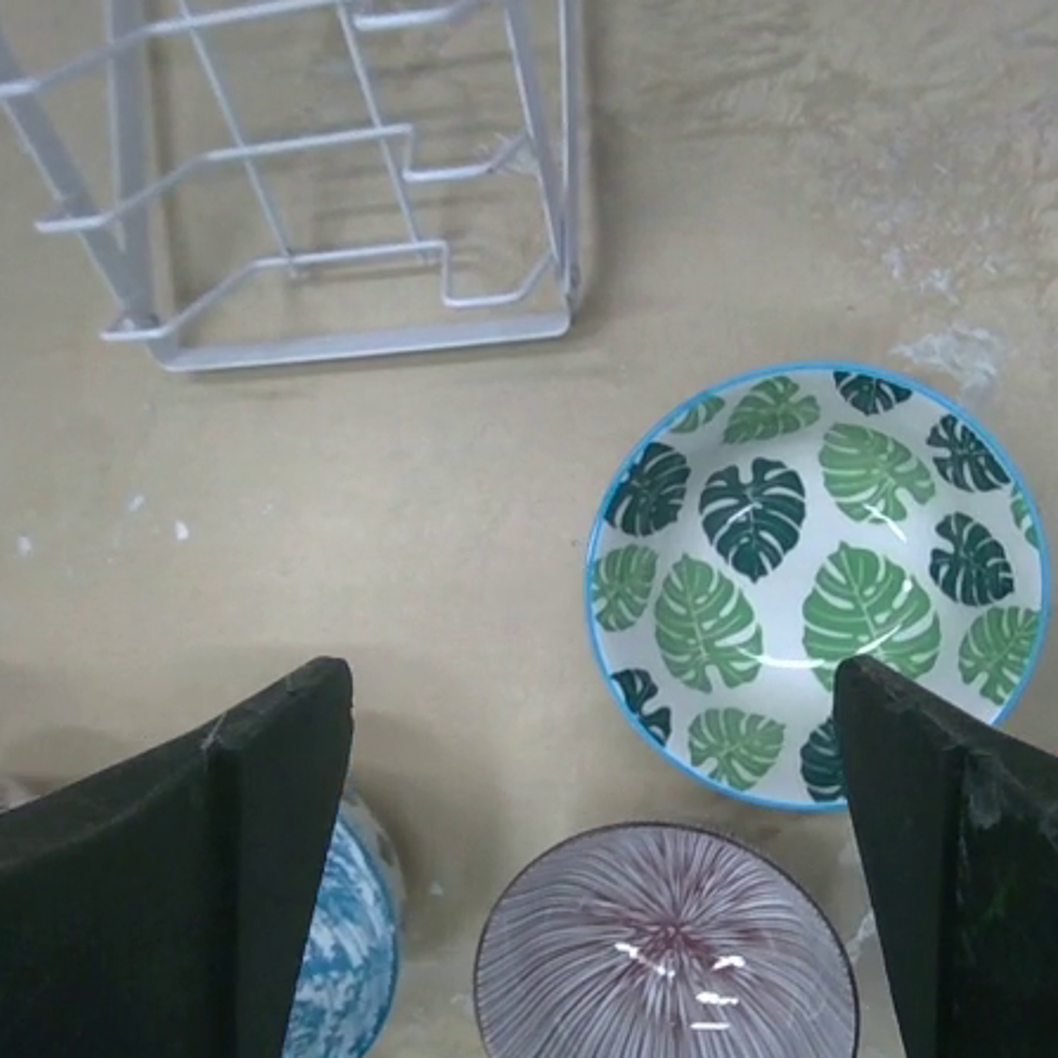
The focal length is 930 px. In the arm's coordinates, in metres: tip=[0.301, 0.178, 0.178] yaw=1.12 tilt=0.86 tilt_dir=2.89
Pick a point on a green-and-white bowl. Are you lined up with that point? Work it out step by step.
Green-and-white bowl: at (815, 514)
Where the gripper would land if lowered straight down: (700, 606)
Error right in the picture ≈ 0.036 m
Error up in the picture ≈ 0.030 m
Picture right, in the arm's axes = (cos(yaw), sin(yaw)) = (cos(1.12), sin(1.12)) = (0.436, 0.900)
Picture up, in the arm's axes = (-sin(yaw), cos(yaw)) = (-0.900, 0.436)
Move = error right · picture right + error up · picture up = 0.036 · (0.436, 0.900) + 0.030 · (-0.900, 0.436) = (-0.011, 0.045) m
Target = tip + move = (0.301, 0.178) + (-0.011, 0.045) = (0.290, 0.223) m
Length of the move = √((-0.011)² + 0.045²) = 0.046 m
Lined up (within 0.02 m)? 0.046 ≥ 0.02, so no
